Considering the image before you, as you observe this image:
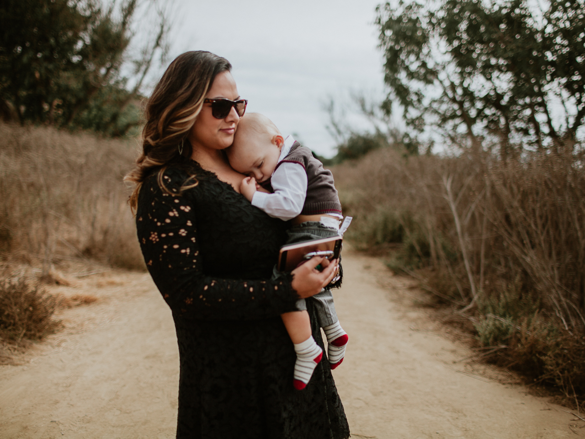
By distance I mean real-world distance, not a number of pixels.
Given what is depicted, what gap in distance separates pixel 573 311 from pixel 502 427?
1570 mm

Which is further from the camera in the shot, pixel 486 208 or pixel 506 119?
pixel 506 119

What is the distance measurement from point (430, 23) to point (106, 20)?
11.0m

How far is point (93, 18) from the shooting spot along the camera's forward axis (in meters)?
13.0

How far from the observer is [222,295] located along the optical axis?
4.05 ft

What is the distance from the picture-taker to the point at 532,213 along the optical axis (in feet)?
12.9

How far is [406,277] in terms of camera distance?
21.4ft

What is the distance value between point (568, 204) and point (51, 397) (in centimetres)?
458

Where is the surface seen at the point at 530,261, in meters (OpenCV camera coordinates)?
(2.19, 0.38, 3.58)

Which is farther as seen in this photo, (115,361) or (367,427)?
(115,361)

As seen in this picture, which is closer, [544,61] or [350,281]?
[544,61]

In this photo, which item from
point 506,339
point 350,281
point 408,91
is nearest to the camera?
point 506,339

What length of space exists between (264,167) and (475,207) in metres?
3.94

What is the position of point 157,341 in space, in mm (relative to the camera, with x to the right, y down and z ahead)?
(-1434, 1300, 4185)

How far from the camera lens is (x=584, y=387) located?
2883 mm

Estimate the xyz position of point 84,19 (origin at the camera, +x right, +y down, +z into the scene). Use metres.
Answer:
(-6.66, -6.40, 12.63)

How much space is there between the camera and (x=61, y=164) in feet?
23.5

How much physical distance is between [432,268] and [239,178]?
5208mm

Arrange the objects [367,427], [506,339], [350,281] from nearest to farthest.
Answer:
[367,427] → [506,339] → [350,281]

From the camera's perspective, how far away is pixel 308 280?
51.5 inches

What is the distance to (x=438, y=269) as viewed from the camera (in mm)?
5690

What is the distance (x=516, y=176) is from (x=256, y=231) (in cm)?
351

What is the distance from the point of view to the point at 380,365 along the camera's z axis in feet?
12.2
